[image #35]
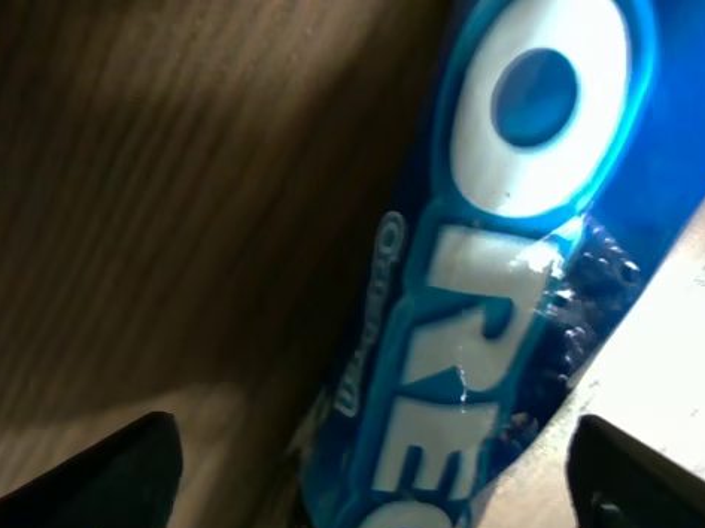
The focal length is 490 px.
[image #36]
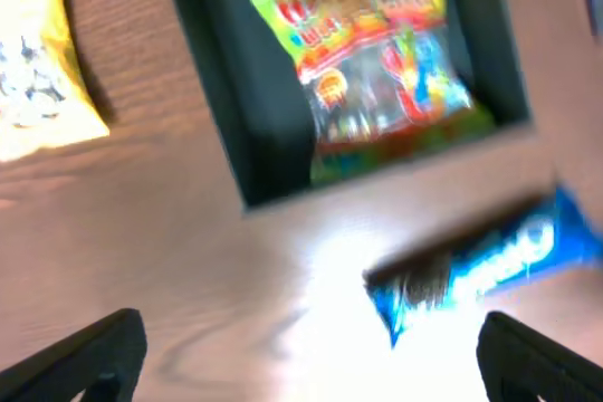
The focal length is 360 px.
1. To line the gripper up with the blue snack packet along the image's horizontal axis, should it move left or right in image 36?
right
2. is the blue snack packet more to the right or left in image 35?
right
